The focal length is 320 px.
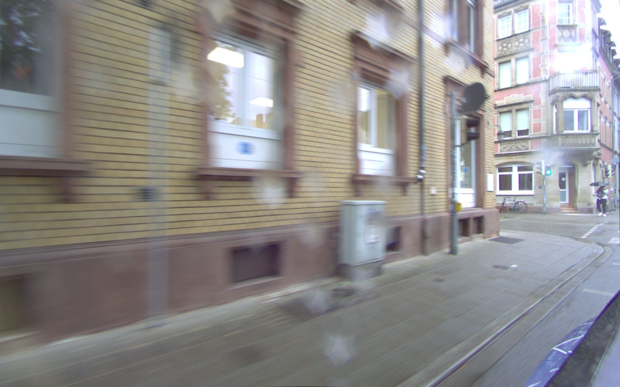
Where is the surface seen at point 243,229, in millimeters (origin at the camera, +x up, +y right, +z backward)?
(-494, -807, -4183)

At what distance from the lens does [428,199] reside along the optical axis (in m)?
7.12

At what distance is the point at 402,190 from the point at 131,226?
501cm

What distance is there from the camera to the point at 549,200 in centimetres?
1957

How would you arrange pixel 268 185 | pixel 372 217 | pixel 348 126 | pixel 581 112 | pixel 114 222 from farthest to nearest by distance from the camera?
pixel 581 112 > pixel 348 126 > pixel 372 217 > pixel 268 185 > pixel 114 222

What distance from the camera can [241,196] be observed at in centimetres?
420

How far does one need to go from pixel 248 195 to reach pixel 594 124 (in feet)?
77.1

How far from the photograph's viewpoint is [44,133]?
10.1 ft

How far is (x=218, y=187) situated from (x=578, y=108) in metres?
23.4

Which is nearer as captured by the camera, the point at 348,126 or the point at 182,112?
the point at 182,112

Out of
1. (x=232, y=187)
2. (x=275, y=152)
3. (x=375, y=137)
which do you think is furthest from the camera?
(x=375, y=137)

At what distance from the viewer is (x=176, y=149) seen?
3661mm

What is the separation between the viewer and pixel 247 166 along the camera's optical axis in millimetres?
4454

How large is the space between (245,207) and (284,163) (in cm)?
95

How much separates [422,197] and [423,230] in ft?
2.33

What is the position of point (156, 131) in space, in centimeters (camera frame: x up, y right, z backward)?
(62, -164, -353)

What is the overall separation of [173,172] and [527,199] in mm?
22543

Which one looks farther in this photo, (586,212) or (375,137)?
(586,212)

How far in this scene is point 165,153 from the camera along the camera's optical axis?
3.10 m

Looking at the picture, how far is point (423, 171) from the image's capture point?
6.92 meters

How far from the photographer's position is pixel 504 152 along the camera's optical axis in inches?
840

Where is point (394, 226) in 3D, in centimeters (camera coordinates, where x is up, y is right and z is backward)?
(-69, 174, -630)
